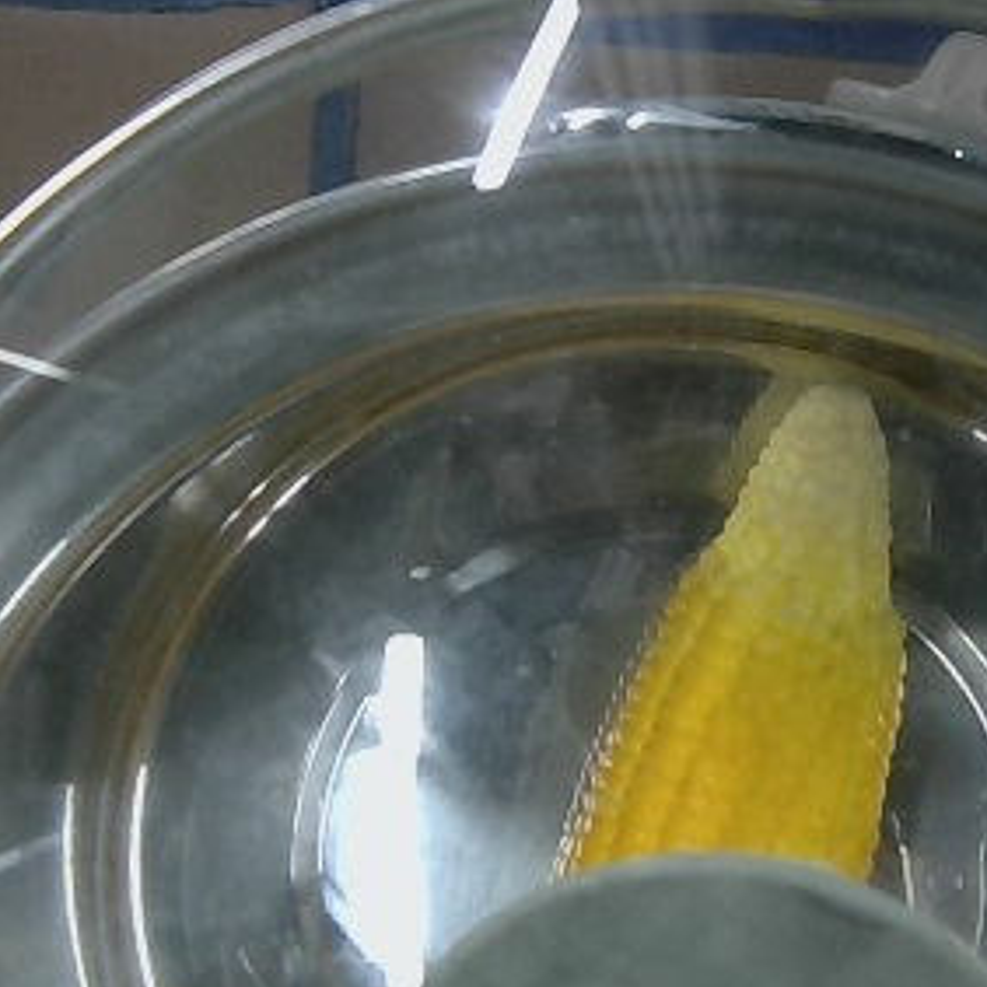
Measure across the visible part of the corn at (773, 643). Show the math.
Physical size ~ 3.9 cm
Opposite edges: (658, 622), (906, 669)
Apparent size = sqrt((906 - 658)**2 + (669 - 622)**2) = 252 px
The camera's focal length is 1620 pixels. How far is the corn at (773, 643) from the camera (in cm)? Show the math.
Depth = focal length * physical size / apparent size = 1620 * 3.9 / 252 = 25.1 cm
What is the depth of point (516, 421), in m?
0.27
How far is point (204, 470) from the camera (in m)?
0.22
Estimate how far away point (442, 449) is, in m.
0.27
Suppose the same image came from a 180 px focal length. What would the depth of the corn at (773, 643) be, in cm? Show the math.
Depth = focal length * physical size / apparent size = 180 * 3.9 / 252 = 2.8 cm
